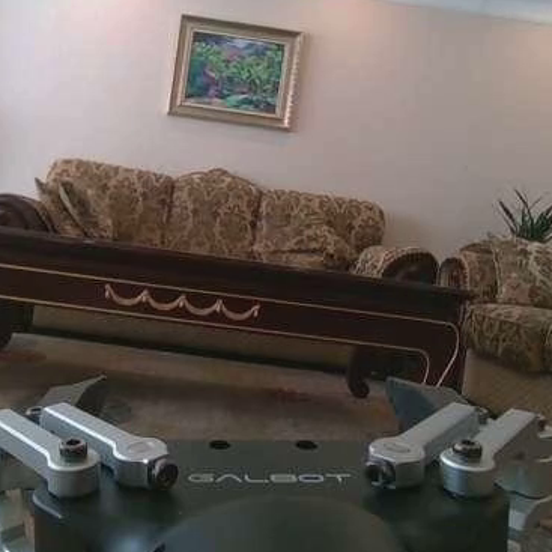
1. Does the framed painting fit in 1 m of space side to side?
yes
2. What depth does the camera see the framed painting at?
3.78 m
